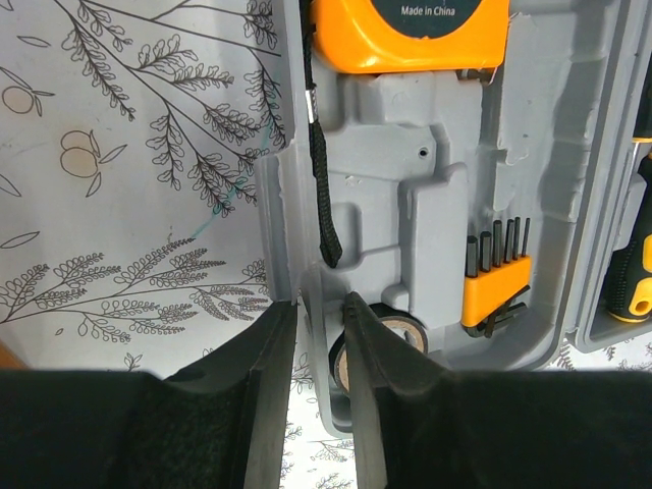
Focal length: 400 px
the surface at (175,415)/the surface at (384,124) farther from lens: surface at (384,124)
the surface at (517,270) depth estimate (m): 0.173
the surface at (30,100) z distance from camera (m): 0.106
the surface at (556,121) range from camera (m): 0.155
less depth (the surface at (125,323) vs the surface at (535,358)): surface at (125,323)
